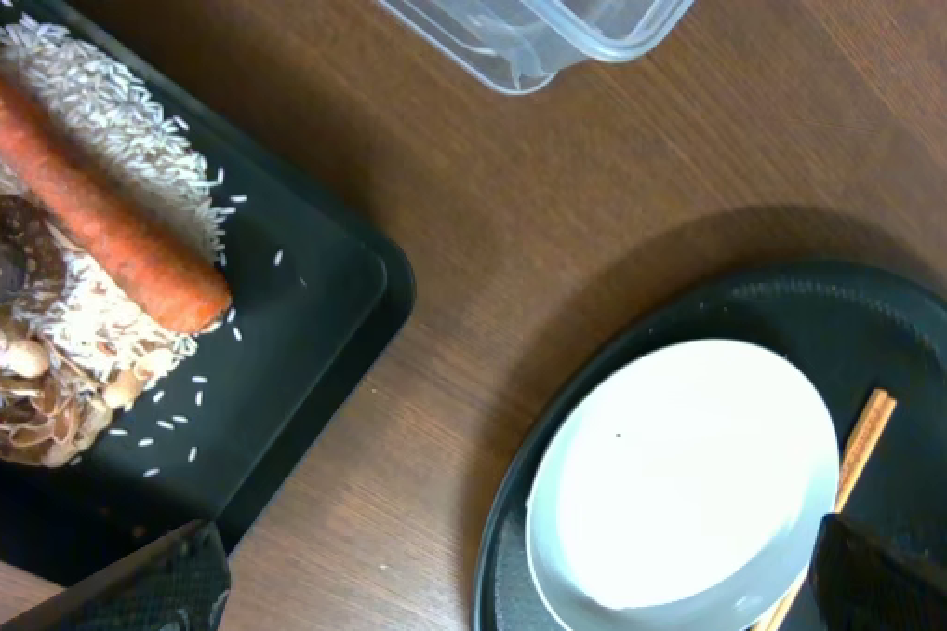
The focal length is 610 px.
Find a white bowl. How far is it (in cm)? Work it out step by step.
Position in the image: (685, 484)
Edge pixels: (558, 622), (804, 376)
Apparent size = √((804 − 558)² + (622 − 376)²) = 348 px
Real size ≈ 19.0 cm
Depth = focal length × real size ÷ apparent size = 610 × 19.0 ÷ 348 = 33.3 cm
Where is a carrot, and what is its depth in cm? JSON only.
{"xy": [170, 280], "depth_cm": 22.7}
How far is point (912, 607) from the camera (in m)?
0.072
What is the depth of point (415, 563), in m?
0.317
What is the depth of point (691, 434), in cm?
33.6
